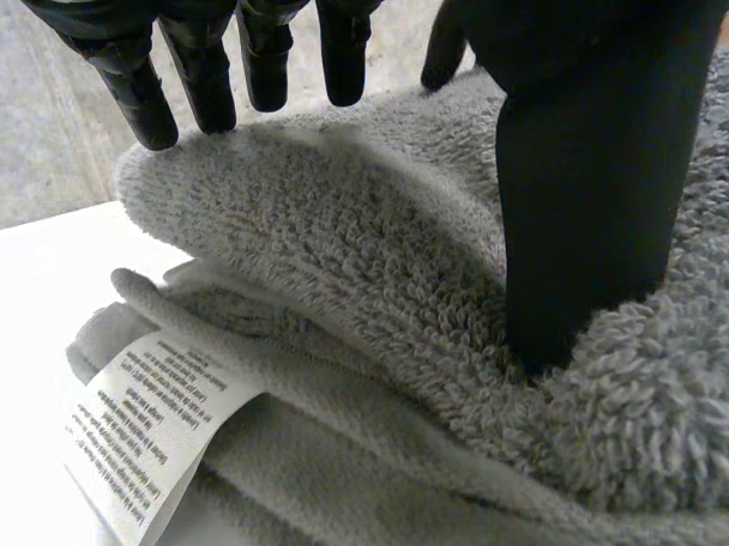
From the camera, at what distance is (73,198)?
537mm

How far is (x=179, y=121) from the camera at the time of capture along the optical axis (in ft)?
1.91

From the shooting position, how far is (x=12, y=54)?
0.48 meters

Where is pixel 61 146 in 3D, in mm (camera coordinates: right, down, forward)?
(-337, -141, 520)

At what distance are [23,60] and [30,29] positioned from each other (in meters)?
0.03

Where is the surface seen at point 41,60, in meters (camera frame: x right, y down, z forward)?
(-0.341, -0.224, 0.494)

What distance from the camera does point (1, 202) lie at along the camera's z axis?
501 millimetres

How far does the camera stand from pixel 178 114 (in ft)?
1.90

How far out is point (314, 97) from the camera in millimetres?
677

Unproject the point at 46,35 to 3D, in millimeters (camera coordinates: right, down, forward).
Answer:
(-333, -249, 491)

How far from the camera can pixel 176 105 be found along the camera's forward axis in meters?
0.58

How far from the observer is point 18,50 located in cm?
48.2

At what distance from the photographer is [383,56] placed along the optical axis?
0.72m
